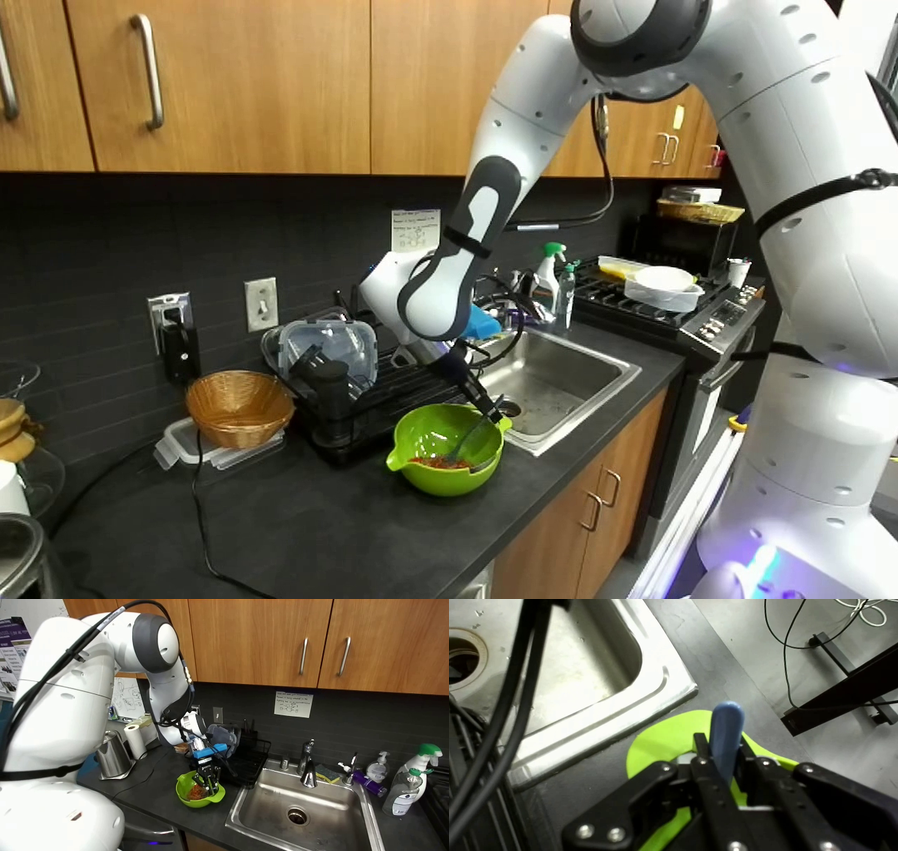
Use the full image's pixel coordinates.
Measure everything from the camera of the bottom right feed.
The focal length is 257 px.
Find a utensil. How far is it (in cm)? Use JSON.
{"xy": [726, 727], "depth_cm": 14.4}
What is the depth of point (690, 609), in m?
0.319
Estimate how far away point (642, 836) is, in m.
0.102
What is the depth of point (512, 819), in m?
0.183
